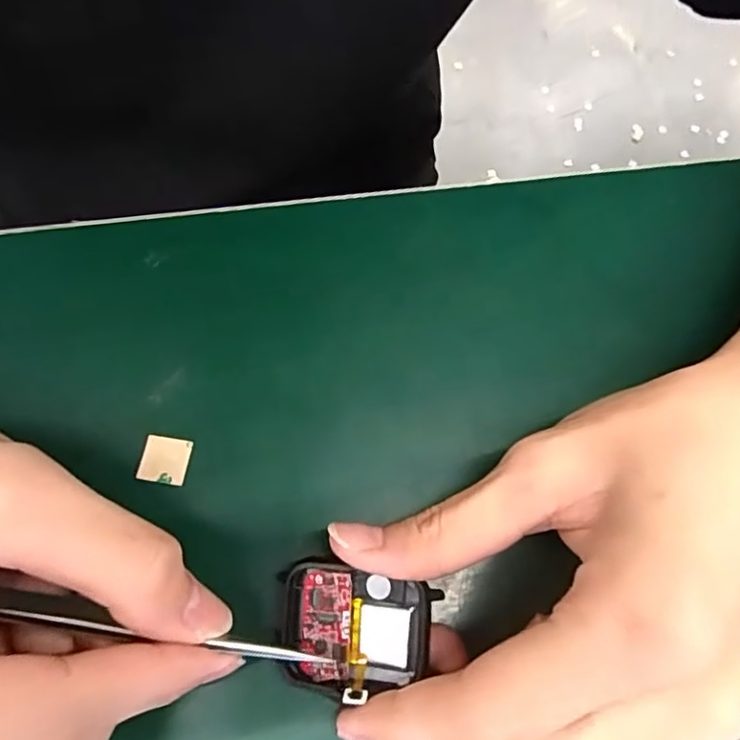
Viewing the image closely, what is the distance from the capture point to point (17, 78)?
0.34 metres

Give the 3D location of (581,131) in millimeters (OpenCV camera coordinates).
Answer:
(449, -506, 1237)

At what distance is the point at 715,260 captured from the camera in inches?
9.21

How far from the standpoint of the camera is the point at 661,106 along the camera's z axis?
127.7 centimetres

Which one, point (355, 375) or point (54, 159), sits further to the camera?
point (54, 159)

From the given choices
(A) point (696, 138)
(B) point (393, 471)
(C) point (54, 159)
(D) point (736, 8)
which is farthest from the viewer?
(A) point (696, 138)

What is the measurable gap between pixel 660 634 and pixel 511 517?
49 millimetres

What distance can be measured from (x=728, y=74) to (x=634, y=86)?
24.7 cm

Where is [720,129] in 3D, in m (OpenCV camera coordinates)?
(0.759, -0.521, 1.263)

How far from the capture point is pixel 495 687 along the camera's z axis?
13.3 cm

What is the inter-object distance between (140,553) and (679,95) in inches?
60.34

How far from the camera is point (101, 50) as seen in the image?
1.109 ft

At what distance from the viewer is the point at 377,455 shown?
0.665 ft

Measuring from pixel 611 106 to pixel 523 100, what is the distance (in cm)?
19.3

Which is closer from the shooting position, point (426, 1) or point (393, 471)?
point (393, 471)

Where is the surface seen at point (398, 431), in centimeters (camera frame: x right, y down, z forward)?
(1.0, 2.2, 20.6)

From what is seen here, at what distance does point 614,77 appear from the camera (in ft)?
4.28

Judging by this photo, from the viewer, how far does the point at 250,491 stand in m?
0.20

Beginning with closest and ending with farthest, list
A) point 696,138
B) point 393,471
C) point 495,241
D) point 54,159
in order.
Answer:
point 393,471, point 495,241, point 54,159, point 696,138

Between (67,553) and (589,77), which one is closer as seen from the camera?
(67,553)

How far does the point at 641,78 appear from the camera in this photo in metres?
1.32

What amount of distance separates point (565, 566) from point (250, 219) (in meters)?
0.17

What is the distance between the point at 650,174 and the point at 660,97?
1.26 meters
